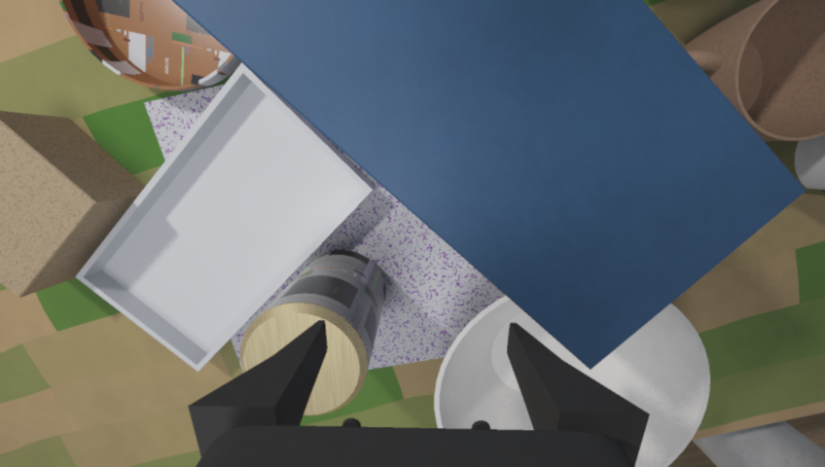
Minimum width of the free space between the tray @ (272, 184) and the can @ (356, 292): 0.5 cm
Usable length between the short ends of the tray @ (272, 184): 21.9 cm
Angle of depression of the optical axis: 76°
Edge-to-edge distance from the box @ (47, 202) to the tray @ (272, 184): 0.4 cm
